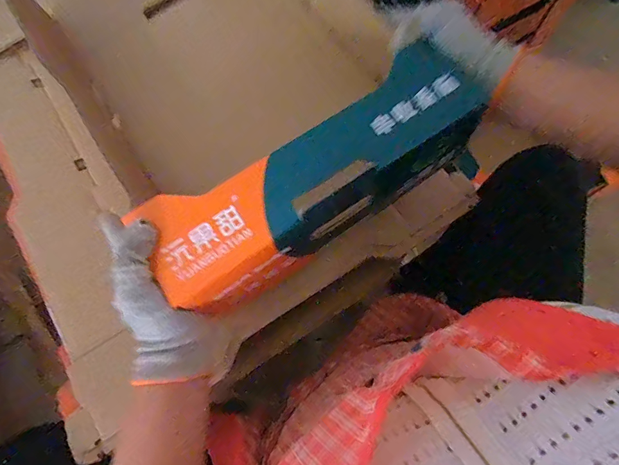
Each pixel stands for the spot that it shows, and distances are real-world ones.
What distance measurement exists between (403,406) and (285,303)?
24.7 cm

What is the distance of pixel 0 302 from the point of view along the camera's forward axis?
1.420 ft

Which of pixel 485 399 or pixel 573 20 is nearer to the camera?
pixel 485 399

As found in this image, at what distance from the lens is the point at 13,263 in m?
0.47

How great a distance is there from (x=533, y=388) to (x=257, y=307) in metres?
0.29

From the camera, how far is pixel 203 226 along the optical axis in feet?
0.94

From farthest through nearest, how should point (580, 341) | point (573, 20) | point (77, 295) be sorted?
point (77, 295) > point (573, 20) > point (580, 341)

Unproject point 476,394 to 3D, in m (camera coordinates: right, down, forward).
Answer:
(0.089, 0.086, 0.200)

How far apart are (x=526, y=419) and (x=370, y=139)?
0.21m

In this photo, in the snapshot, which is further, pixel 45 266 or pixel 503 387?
pixel 45 266

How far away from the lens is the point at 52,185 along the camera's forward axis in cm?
46.0

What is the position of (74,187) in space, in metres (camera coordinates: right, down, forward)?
(-0.286, -0.055, 0.460)

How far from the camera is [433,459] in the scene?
0.571 feet

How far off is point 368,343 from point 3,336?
0.41 meters

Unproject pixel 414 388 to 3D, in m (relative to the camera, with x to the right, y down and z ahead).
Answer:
(0.060, 0.089, 0.215)

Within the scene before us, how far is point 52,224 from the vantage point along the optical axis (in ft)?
1.45

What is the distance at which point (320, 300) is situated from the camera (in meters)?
0.45

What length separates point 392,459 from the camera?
0.581 feet

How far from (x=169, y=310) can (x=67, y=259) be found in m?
0.23

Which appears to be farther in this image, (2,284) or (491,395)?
(2,284)

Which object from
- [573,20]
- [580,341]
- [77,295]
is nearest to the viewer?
[580,341]

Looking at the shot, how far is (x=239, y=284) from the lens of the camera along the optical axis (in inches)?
12.25

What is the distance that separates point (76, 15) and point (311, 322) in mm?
504
